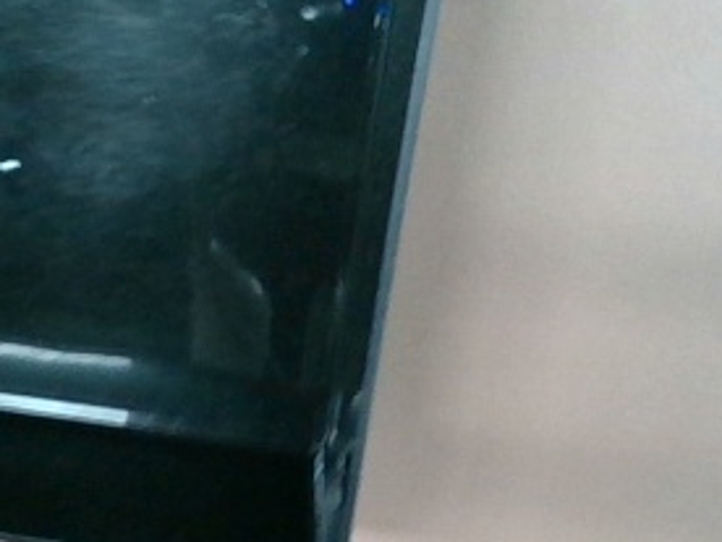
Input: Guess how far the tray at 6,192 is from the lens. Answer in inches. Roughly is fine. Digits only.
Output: 17
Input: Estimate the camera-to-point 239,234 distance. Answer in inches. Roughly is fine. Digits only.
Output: 17
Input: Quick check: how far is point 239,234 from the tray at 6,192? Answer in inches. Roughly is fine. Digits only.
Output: 4
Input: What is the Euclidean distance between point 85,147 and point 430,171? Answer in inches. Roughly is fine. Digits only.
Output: 6
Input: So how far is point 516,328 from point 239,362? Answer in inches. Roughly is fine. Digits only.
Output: 5
